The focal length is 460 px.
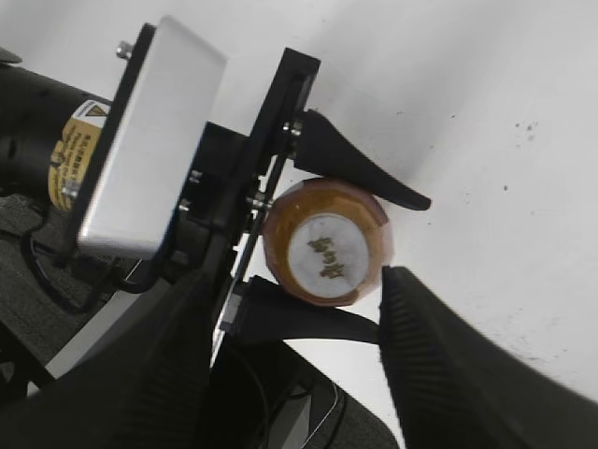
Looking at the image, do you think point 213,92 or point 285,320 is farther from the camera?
point 285,320

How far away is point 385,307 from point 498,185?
0.945 ft

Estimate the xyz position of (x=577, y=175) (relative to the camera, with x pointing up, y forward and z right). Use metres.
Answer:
(0.025, 0.358, 0.214)

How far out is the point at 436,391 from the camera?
0.258 feet

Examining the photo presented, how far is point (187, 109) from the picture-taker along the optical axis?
134 mm

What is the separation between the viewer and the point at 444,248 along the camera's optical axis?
0.369 metres

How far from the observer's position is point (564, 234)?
0.360 metres

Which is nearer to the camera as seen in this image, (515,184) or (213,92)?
(213,92)

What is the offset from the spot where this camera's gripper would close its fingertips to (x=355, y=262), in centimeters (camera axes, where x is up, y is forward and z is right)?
(0.6, 4.0, 2.0)

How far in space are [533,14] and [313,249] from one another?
30.9 centimetres

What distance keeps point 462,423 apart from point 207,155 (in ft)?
0.487

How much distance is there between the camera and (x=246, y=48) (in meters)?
0.377

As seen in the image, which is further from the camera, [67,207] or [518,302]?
[518,302]

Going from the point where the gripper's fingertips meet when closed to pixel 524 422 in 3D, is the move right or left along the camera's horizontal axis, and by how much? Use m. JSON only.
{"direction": "right", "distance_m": 0.030}

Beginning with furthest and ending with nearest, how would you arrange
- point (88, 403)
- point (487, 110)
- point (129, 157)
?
point (487, 110)
point (129, 157)
point (88, 403)

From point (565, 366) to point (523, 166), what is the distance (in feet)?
0.526

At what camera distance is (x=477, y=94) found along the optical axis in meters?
0.362

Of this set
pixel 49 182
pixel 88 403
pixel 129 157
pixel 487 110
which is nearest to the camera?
pixel 88 403

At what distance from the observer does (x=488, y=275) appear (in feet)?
1.203

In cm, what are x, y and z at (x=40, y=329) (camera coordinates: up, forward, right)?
(-35.1, 133.0, -75.0)

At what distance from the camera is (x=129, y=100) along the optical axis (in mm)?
129

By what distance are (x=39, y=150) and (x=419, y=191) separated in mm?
270

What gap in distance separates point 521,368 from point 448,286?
1.012ft

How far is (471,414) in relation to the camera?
2.50 inches

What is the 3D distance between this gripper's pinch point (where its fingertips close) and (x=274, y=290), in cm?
9.2

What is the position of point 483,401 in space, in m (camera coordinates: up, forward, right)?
(-0.027, 0.065, 0.025)

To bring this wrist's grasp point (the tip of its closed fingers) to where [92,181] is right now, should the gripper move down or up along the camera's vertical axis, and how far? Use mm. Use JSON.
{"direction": "up", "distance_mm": 33}
